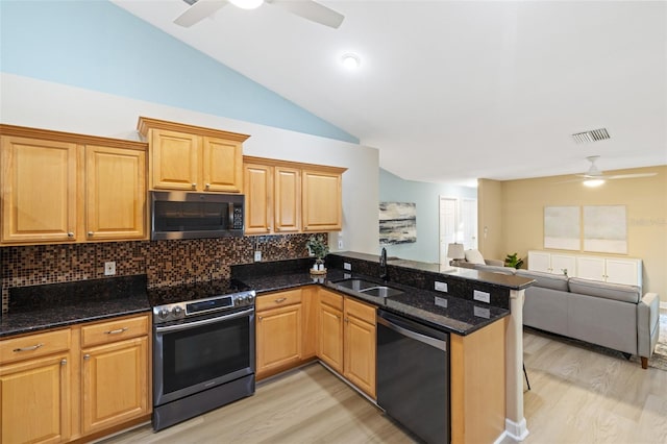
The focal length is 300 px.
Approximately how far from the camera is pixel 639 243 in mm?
5688

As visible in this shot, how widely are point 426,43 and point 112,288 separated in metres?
3.42

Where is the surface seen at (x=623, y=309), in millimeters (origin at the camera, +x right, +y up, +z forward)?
(3054, -916, 3154)

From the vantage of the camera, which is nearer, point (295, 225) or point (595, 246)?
point (295, 225)

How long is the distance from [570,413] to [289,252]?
296 cm

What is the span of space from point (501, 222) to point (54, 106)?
28.0ft

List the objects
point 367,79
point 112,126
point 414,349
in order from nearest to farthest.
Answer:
1. point 414,349
2. point 112,126
3. point 367,79

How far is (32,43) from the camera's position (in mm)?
2420

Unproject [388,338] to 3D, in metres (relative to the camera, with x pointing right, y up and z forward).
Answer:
(0.40, -0.86, 2.21)

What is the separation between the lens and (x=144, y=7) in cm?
278

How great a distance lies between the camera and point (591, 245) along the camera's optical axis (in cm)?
626

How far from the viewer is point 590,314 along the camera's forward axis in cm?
336

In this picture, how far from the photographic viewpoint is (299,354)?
9.86ft

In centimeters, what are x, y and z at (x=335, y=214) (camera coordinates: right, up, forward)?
(2, 9, 364)

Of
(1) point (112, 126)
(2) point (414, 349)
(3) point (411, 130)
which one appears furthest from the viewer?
(3) point (411, 130)

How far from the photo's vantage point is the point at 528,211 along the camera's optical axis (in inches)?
287

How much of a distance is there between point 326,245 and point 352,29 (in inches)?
93.0

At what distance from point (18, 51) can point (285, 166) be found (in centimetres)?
227

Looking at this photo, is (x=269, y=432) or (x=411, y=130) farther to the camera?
(x=411, y=130)

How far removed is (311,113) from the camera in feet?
13.3

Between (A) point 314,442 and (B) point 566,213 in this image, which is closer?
(A) point 314,442

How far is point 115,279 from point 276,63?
2617mm

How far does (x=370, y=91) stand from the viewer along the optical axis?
3.42 meters
